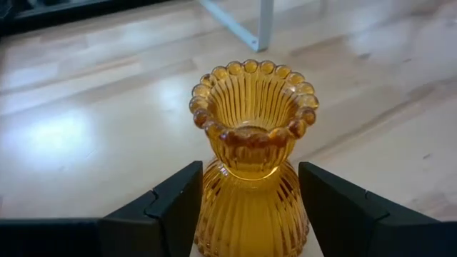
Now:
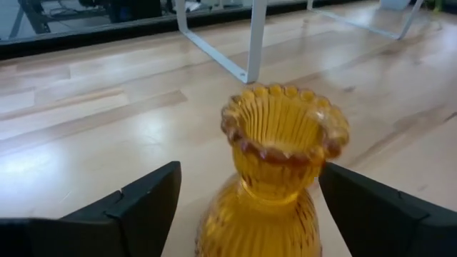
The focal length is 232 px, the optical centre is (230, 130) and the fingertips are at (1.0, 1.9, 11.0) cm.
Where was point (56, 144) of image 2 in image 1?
[81, 111]
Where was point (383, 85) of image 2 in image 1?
[405, 50]
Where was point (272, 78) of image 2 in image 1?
[285, 45]
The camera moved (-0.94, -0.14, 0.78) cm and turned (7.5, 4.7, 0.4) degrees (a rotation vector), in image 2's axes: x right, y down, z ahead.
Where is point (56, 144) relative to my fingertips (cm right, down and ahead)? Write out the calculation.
Same point in image 1: (81, 111)
Lens distortion: small
Without the rotation = (81, 111) rotated by (-7.5, -4.7, -0.4) degrees = (53, 142)
Shift in x = 53 - 56 = -3 px, too small to triangulate
Depth by eye ≈ 19.1 cm
Right of the camera ≈ -14.5 cm
Down from the camera ≈ 1.1 cm
Offset = (right, down, depth) - fingertips = (-14.5, 1.1, 19.1) - (1.0, 1.9, 11.0) = (-15.5, -0.8, 8.1) cm
Is that point where the fingertips would close? no
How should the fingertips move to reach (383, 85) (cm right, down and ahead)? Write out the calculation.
Same point in image 1: (405, 50)
Lens distortion: small
Without the rotation = (405, 50) rotated by (-7.5, -4.7, -0.4) degrees = (371, 85)
Shift in x = 371 - 383 = -12 px
Pixels from centre = 371 - 230 = 141 px
Depth = (focal length × move right - pixels from centre × move ahead) / shift = (232 × (-0.94) - 141 × 0.78) / (-12) = (-218.08 - 109.98) / (-12) = -328.06 / (-12) = 27.3 cm
Right of the camera ≈ 18.2 cm
Down from the camera ≈ -5.4 cm
Offset = (right, down, depth) - fingertips = (18.2, -5.4, 27.3) - (1.0, 1.9, 11.0) = (17.2, -7.3, 16.3) cm
Is that point where the fingertips would close? no
